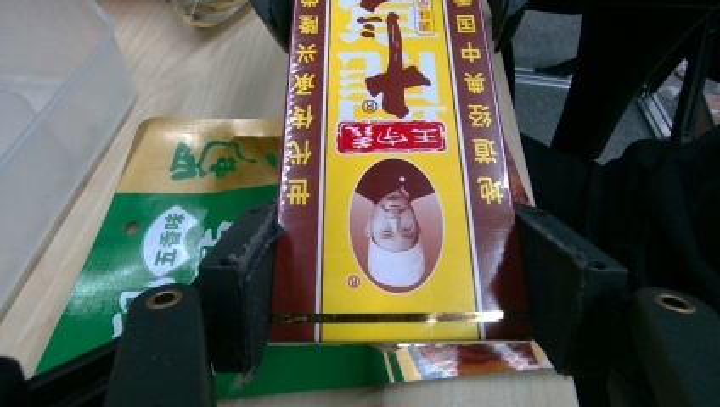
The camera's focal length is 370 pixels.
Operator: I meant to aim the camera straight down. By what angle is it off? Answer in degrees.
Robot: approx. 35°
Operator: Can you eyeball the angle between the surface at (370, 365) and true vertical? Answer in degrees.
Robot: approx. 82°
